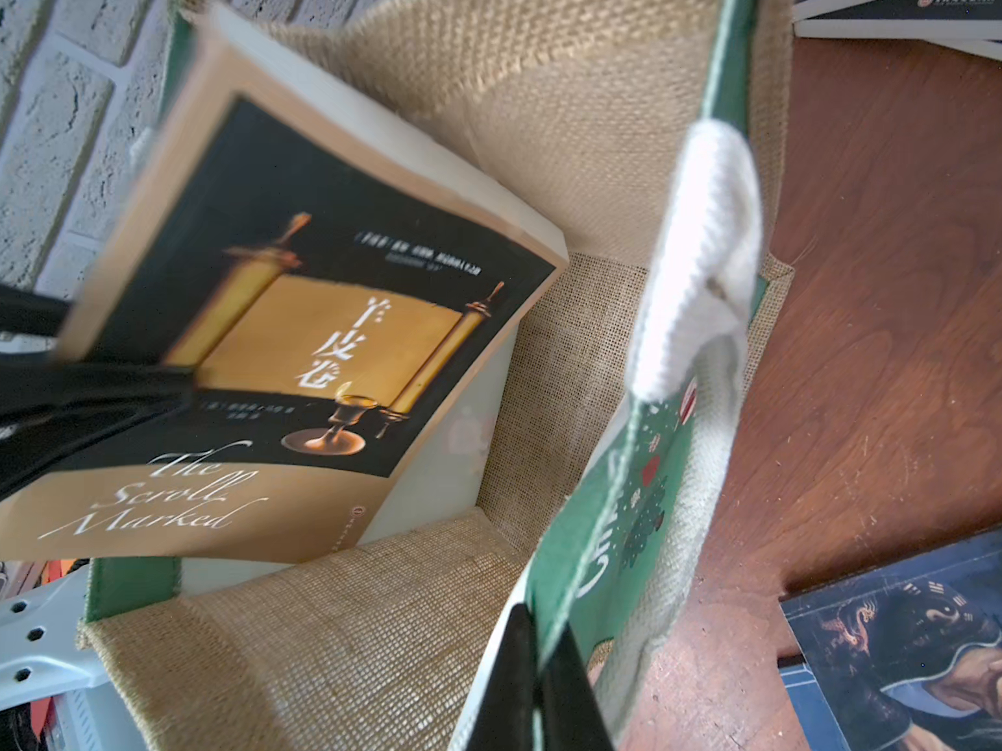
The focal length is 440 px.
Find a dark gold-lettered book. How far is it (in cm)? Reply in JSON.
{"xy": [321, 264], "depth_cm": 13.0}
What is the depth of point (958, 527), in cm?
22.5
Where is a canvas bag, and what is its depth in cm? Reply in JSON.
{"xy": [312, 669], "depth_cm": 19.5}
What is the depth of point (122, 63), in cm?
37.2
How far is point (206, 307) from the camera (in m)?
0.125
